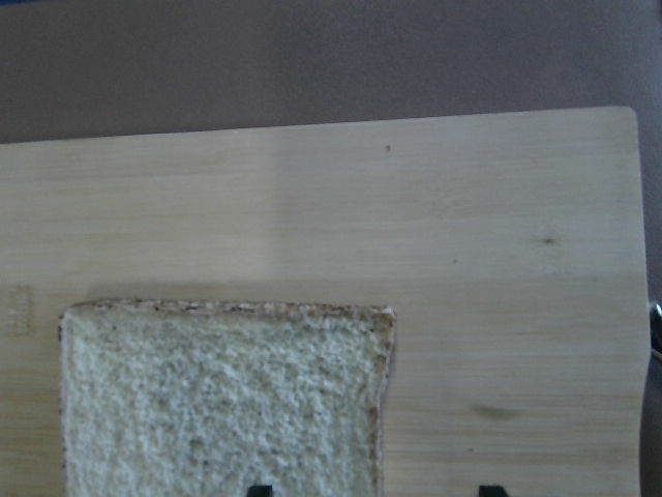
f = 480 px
depth check: point [350, 338] vs point [470, 74], which is farther
Reply in plain English.

Point [470, 74], I'd say.

Estimate the true distance between point [424, 161] and point [350, 338]. Reply in plain English.

That's roughly 0.066 metres.

Point [614, 193] — depth? Reply in plain English.

About 0.158 metres.

What's the spatial distance between point [470, 74] and point [118, 250]? Reply in plain English.

roughly 0.146 metres

Let me know the depth of point [118, 250]. Reply in plain English.

Maybe 0.176 metres.

